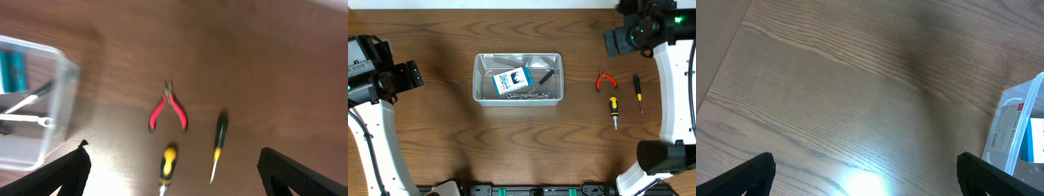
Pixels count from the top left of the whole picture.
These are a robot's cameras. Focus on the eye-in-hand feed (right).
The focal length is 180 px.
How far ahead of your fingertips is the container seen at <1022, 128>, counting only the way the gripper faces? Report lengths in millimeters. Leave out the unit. 145
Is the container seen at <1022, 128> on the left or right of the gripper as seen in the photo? right
